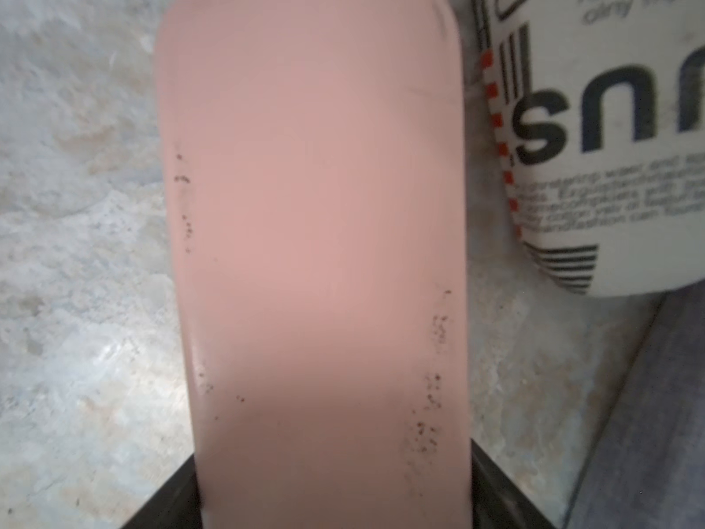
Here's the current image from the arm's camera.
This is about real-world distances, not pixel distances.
A straight line from the spot at [591, 424] to the spot at [496, 319] would be six centimetres long.
From where the picture was taken, the spot at [530, 348] is about eleven centimetres away.
The scene depth at the spot at [654, 479] is ten centimetres.
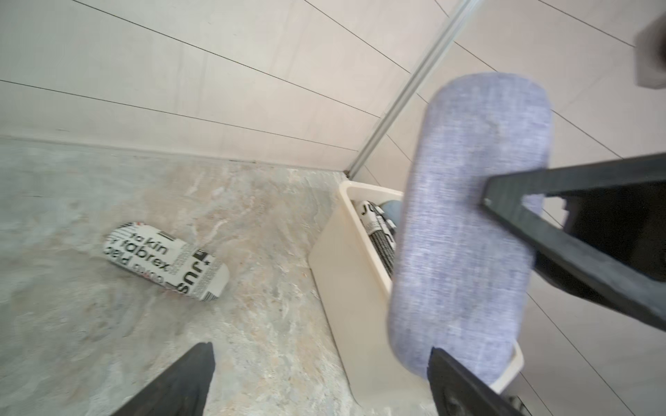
A straight line from the spot at [87, 254] to the spot at [590, 109] would be eighty-five centimetres long.
From where the picture was taken, the spot at [210, 104] is about forty-six centimetres away.
The scene depth at the spot at [590, 109] is forty-three centimetres.
